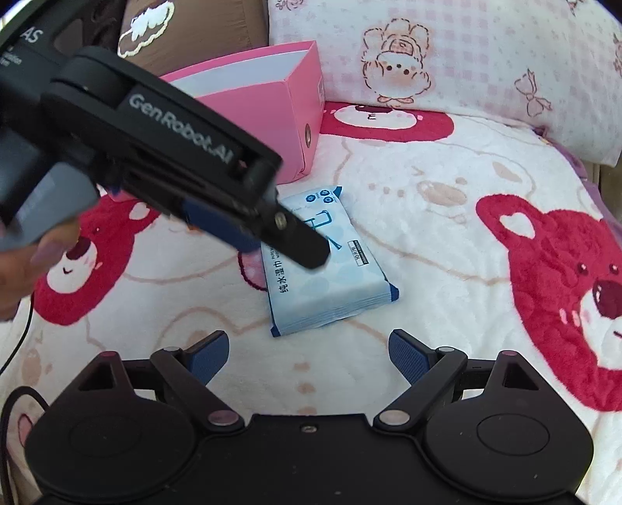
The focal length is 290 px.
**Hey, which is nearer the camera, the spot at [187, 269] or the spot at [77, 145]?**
The spot at [77, 145].

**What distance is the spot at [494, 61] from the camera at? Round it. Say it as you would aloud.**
Twenty-six centimetres.

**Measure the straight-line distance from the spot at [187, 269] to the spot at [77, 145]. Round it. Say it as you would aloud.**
Seventeen centimetres.

